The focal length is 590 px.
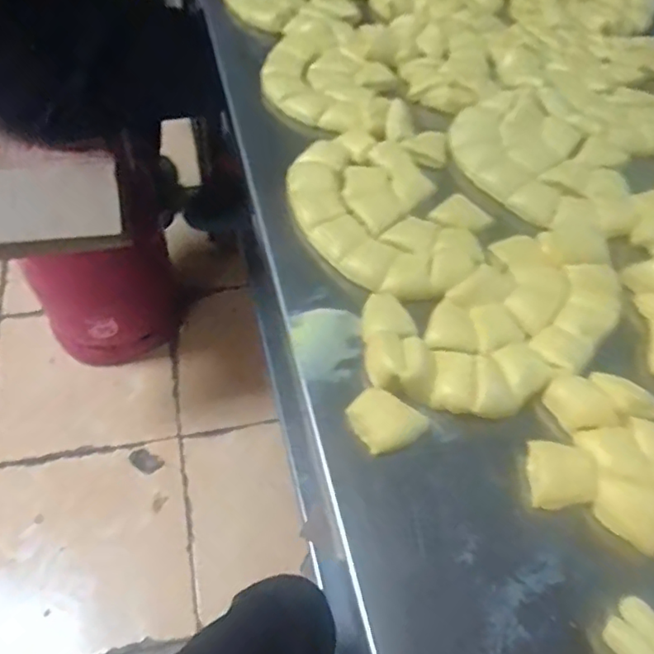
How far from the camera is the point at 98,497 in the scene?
1.237 m

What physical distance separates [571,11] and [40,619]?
1.323m

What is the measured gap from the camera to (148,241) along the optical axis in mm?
1527

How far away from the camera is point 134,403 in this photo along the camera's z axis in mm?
1368

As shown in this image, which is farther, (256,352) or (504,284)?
(256,352)

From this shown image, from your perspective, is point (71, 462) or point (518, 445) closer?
point (518, 445)

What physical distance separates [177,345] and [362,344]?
1.113 meters

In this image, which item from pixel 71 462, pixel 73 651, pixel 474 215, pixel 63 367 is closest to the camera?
pixel 474 215

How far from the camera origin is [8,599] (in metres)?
1.132

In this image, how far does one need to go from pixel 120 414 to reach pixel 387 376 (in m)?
1.077

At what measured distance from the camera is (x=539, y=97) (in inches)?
24.78

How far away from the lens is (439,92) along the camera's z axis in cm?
63.6

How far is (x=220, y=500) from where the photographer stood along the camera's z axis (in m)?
1.258

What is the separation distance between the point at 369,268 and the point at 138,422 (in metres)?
1.009

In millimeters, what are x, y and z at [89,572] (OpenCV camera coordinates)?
(-462, 478, 1156)

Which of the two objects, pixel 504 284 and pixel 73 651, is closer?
pixel 504 284

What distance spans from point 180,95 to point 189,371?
2.076ft

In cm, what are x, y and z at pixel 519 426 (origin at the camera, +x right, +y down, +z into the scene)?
(13.3, 6.8, 40.9)

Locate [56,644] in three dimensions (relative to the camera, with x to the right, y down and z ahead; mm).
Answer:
(-494, 580, 1084)

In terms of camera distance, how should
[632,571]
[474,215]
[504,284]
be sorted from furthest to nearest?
1. [474,215]
2. [504,284]
3. [632,571]

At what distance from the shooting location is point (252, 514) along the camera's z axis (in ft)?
4.087

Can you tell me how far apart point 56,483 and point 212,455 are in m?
0.325

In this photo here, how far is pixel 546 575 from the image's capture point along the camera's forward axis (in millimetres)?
356
